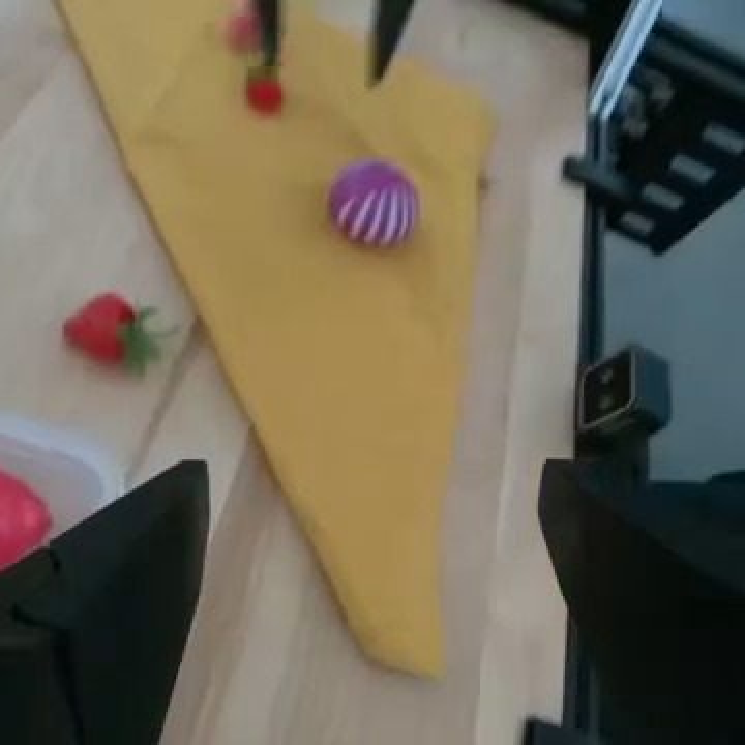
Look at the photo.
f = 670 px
From the wrist camera view, how far is the red toy strawberry @ [104, 330] from the fingertips? Use a full sentence. Answer: The straight-line distance between the gripper tips and the red toy strawberry @ [104, 330] is 9.2 inches.
